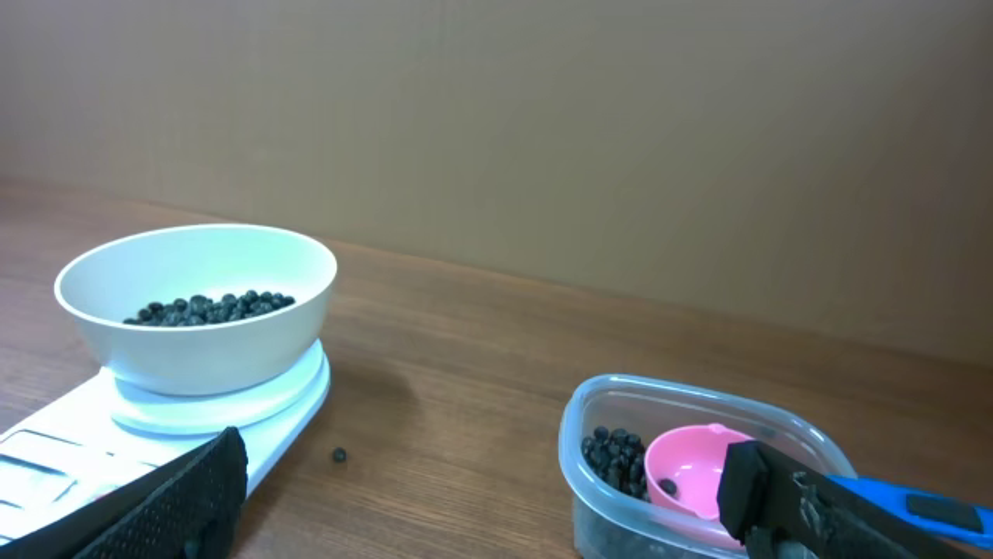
The forward offset of the pink scoop from the gripper's fingertips along the gripper's axis is 156 millimeters.
Relative to the end effector, the pink scoop falls on the right.
For the fingers to line up with the bowl at 163,264, the hand should shift 257 millimeters left.
In the gripper's forward direction, the gap from the tips to the bowl at 163,264 measures 283 millimeters.
